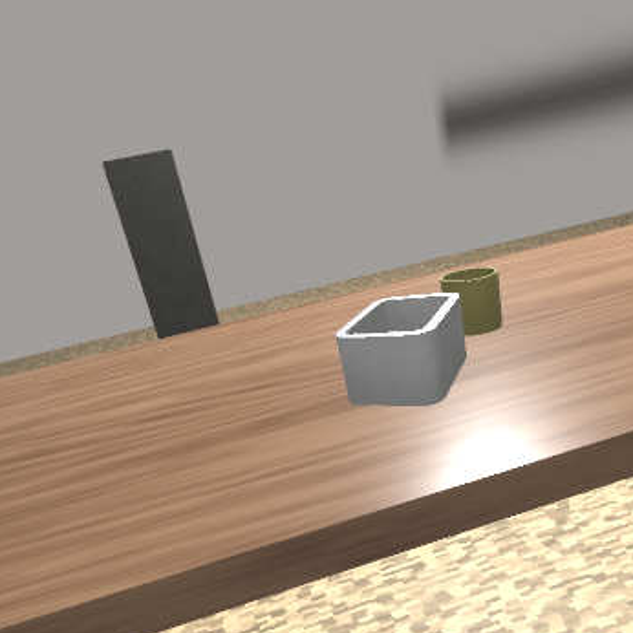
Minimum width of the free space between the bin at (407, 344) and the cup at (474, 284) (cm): 4.1 cm
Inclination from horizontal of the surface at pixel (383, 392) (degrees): 90 degrees
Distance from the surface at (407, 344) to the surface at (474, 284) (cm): 15.1 cm
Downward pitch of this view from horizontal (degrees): 14 degrees
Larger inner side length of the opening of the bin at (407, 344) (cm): 9.2 cm
